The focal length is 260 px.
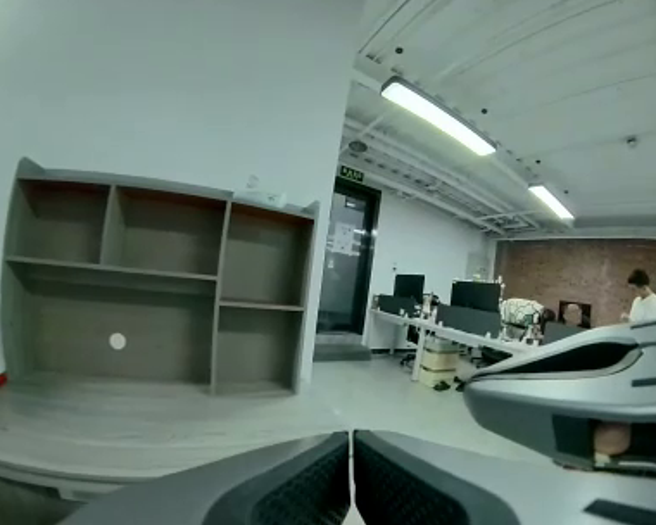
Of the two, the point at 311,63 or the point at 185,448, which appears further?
the point at 311,63

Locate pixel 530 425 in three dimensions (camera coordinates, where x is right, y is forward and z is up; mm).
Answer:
(87, 79, -67)

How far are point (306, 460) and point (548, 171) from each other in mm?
4006

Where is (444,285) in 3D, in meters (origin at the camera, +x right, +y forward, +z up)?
(2.185, 4.601, -0.401)

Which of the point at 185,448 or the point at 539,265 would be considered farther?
the point at 539,265

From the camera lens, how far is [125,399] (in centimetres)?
53.2

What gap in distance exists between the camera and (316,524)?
0.06 metres

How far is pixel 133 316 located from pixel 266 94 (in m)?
0.85

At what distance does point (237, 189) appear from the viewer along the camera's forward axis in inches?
29.10

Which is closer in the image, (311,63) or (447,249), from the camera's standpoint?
(311,63)

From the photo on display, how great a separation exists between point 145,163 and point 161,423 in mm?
721

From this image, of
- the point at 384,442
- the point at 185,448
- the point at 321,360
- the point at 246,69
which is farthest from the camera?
the point at 321,360

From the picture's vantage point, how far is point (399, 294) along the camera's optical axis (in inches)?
139.98

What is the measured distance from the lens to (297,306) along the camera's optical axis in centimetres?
76.2

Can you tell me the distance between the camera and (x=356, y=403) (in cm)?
215.3

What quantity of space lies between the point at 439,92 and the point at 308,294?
2347 mm

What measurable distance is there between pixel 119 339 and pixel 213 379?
1.081ft

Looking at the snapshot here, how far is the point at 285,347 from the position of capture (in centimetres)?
86.6

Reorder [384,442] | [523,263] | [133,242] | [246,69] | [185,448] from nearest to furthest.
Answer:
[384,442] < [185,448] < [133,242] < [246,69] < [523,263]

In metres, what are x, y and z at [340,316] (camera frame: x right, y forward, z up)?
(0.197, 3.941, -0.836)

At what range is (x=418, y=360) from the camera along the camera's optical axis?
2917 mm

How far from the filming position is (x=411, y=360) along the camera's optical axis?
3694 mm

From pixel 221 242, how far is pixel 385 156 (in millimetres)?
3297
